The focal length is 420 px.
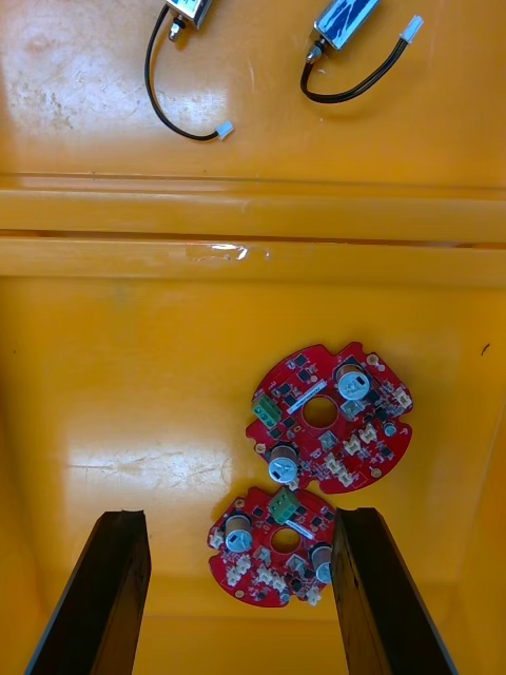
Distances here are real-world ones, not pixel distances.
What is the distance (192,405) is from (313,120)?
167mm

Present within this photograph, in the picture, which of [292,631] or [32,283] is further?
[292,631]

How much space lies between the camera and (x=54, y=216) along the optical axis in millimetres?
151

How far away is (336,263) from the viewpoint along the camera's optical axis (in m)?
0.15

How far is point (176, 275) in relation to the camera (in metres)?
0.16

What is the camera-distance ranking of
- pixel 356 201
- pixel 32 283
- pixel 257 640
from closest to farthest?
1. pixel 356 201
2. pixel 32 283
3. pixel 257 640

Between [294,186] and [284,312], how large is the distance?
6.6 cm

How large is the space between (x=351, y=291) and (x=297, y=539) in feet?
0.56

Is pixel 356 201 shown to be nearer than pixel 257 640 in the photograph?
Yes

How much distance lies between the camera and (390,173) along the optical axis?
0.667 feet

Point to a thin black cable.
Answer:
(150,94)

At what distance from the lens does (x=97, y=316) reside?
0.23 metres

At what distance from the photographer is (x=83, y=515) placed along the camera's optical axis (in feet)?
0.92

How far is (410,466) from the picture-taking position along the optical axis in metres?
0.26

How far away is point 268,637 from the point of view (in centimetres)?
30.0

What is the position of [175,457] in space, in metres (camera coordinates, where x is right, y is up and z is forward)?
(-0.042, -0.082, 0.260)

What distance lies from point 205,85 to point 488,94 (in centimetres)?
13.2

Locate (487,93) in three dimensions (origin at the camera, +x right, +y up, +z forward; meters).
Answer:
(0.114, 0.109, 0.191)
